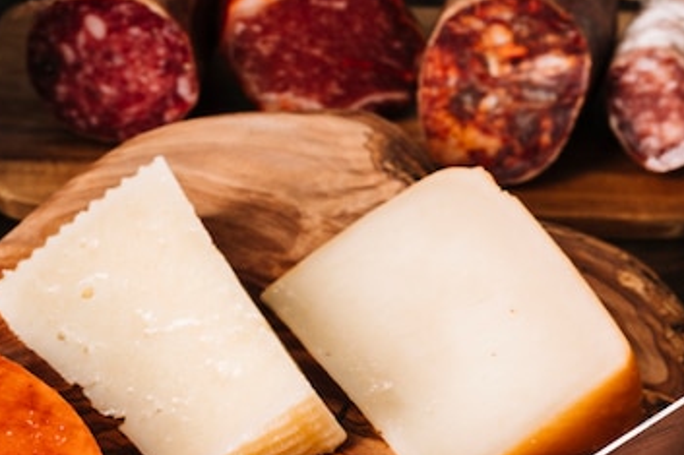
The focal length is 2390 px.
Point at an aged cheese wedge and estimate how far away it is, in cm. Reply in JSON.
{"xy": [462, 332], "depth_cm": 62.4}
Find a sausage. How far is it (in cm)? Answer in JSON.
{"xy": [667, 80], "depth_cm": 69.1}
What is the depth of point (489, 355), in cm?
61.8
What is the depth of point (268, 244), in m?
0.661
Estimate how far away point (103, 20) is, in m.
0.695
